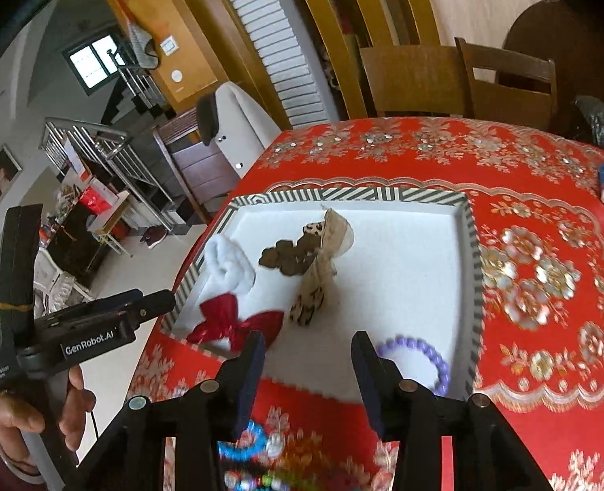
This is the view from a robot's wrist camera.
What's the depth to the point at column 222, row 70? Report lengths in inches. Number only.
32.2
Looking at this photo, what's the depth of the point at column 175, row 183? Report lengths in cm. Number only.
210.9
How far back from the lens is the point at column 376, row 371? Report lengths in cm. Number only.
8.2
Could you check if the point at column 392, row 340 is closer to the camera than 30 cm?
Yes
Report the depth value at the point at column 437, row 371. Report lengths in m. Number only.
0.167
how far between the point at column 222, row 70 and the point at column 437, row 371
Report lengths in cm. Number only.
115.0
